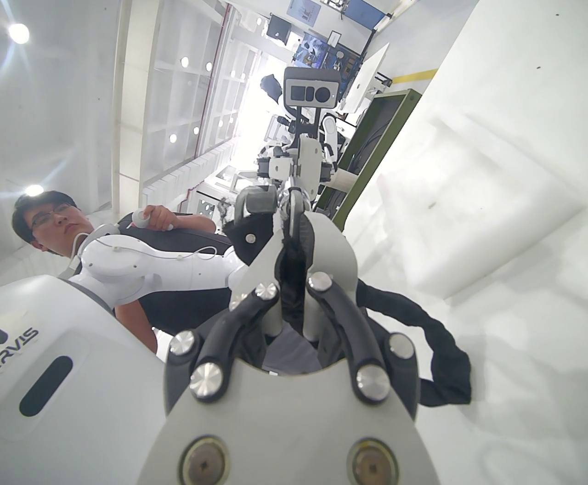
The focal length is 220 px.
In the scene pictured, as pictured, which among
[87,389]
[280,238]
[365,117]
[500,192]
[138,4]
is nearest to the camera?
[280,238]

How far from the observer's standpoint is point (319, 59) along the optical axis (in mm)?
4843

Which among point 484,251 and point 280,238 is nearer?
point 280,238

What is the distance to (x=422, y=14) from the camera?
3.022 m

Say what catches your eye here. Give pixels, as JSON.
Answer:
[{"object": "lock", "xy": [257, 200]}]

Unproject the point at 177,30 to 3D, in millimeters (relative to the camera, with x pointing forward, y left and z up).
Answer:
(4379, 2448, 4331)

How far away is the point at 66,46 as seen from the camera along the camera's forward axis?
295.5 centimetres

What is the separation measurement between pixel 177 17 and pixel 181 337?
657.5cm

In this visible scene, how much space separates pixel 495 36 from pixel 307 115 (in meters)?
0.346

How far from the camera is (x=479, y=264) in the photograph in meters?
0.207

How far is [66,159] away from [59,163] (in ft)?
0.427

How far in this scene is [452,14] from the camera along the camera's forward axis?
2.137m

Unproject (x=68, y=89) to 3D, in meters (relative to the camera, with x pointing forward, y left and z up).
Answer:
(3.269, 3.697, 2.367)

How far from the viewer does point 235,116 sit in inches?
256.50

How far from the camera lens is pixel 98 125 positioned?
3.976 meters

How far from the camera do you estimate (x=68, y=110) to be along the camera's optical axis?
339.6cm

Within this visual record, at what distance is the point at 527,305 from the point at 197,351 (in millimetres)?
253

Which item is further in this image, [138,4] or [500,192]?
[138,4]
